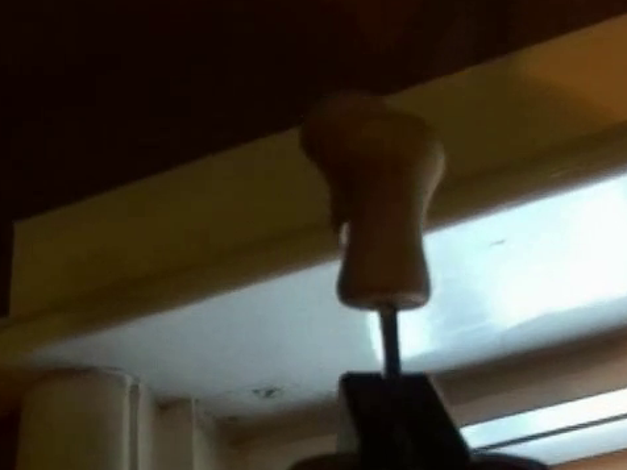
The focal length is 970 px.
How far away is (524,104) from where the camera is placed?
342mm

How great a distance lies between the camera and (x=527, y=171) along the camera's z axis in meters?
0.31

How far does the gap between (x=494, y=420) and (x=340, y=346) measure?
6.8 centimetres

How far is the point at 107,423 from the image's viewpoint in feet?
1.12

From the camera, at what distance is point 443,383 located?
1.257ft

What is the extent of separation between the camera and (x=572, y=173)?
30.7 cm

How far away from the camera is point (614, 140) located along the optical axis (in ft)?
1.01

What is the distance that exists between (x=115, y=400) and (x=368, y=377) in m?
0.20

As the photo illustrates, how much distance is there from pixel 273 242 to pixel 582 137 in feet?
0.34

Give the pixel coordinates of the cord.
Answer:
[390, 340]

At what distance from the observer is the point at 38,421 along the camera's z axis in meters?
0.34

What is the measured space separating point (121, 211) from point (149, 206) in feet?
0.04

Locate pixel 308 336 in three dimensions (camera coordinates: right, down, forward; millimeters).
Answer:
(-2, 37, 353)

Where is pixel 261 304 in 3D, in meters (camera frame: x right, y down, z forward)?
(-0.018, 0.024, 0.333)

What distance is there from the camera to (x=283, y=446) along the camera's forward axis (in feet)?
1.29
